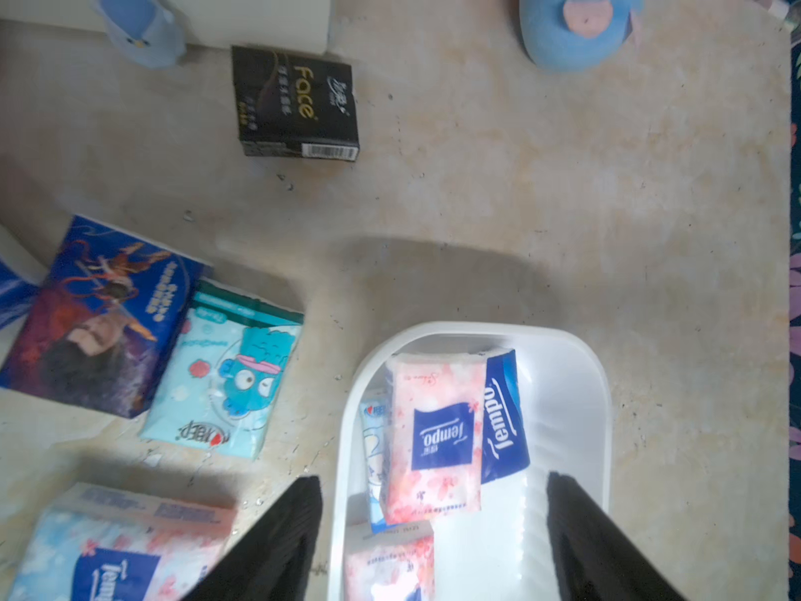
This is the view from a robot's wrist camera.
How far ahead along the tool axis is the storage box @ (595, 374) from the TCP, in mm?
101 mm
What's the distance from the claw tips to the pink packet @ (432, 432), in mm?
68 mm
What lateral offset separates the storage box @ (595, 374) from the gripper's fingertips, in mm?
94 mm to the right
